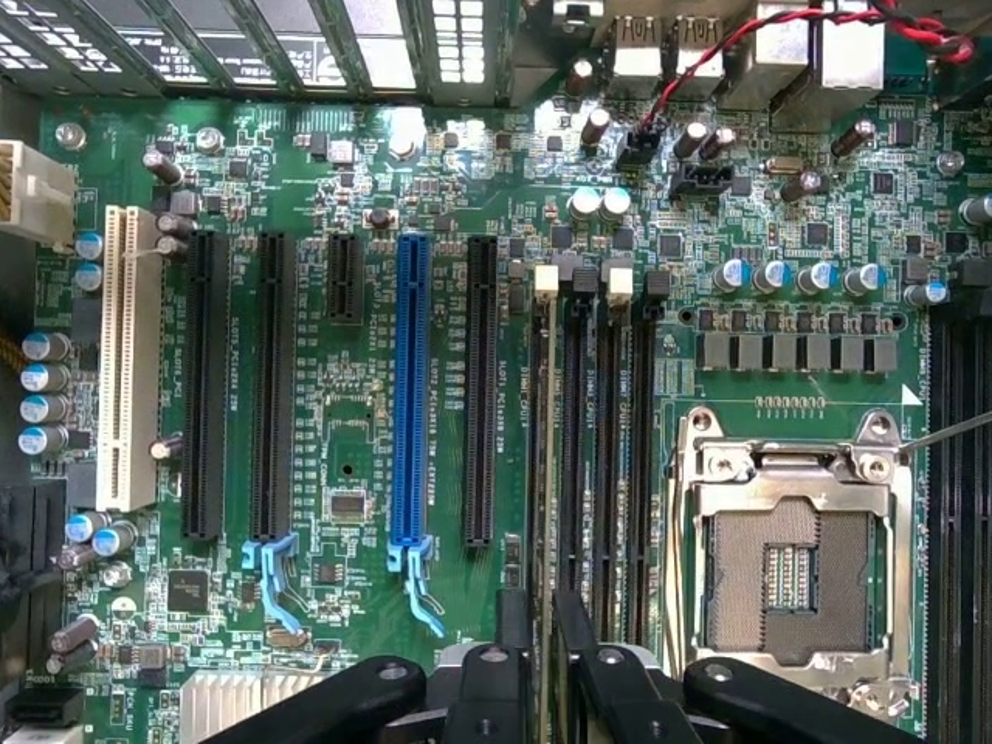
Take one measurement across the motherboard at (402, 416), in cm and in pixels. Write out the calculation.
Real size ≈ 27.1 cm
Edges: (39, 421), (927, 410)
Size in pixels = √((927 - 39)² + (421 - 410)²) = 888 px
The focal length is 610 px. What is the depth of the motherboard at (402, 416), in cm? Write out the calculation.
Depth = focal length · real size / size in pixels = 610 · 27.1 / 888 = 18.6 cm
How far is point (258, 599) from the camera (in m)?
0.19
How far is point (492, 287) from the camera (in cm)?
18.4
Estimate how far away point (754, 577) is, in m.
0.19
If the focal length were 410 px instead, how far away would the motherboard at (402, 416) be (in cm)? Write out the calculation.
Depth = focal length · real size / size in pixels = 410 · 27.1 / 888 = 12.5 cm
